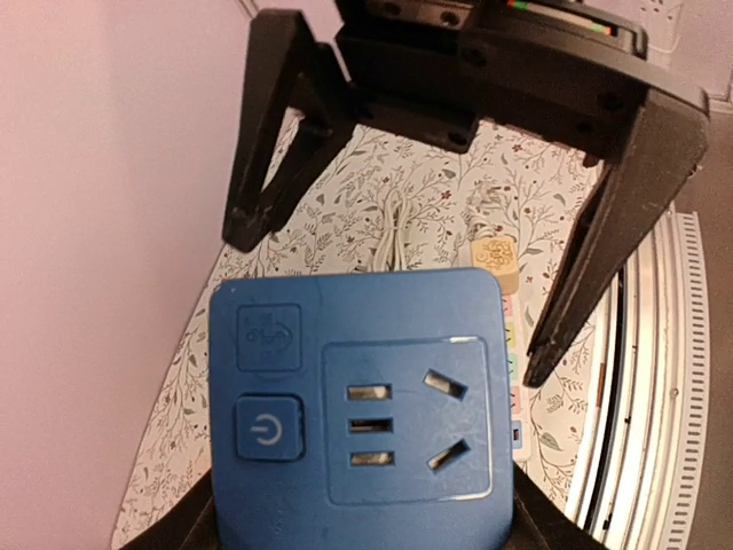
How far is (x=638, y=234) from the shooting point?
8.0 centimetres

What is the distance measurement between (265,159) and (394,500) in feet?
0.344

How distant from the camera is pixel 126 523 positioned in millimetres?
539

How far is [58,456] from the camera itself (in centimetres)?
46.3

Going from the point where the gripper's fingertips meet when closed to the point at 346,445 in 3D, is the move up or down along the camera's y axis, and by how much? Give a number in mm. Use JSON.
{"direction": "up", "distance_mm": 20}

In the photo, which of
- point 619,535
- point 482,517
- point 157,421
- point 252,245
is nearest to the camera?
point 482,517

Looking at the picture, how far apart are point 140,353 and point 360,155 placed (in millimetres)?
580

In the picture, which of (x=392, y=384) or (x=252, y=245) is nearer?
(x=392, y=384)

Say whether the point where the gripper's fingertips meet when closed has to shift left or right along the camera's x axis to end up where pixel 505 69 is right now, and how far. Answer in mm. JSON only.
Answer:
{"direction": "right", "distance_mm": 41}

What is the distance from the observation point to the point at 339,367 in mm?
72

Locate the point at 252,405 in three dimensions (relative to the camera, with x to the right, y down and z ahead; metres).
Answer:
(-0.021, 0.026, 0.069)

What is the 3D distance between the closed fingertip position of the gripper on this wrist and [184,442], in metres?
0.635

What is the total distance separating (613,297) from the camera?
46.0cm

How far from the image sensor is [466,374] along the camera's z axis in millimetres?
71

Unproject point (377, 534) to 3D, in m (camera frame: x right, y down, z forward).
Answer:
(0.003, 0.051, 0.063)

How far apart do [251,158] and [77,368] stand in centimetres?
61.8

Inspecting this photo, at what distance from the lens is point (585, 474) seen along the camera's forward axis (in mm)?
367

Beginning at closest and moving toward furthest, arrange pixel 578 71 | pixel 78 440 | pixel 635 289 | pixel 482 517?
pixel 482 517 < pixel 578 71 < pixel 635 289 < pixel 78 440

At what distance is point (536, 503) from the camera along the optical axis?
0.212 ft

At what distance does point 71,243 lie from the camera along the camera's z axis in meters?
0.493

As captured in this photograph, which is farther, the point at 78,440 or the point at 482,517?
the point at 78,440

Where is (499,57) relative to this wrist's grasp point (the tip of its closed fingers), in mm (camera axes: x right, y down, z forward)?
(39, -113, 3)

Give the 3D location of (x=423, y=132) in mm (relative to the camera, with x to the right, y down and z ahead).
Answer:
(24, -55, 150)

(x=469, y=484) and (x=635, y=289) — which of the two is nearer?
(x=469, y=484)

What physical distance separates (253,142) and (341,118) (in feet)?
0.162

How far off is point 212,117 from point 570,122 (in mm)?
765

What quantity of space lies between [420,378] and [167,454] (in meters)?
0.703
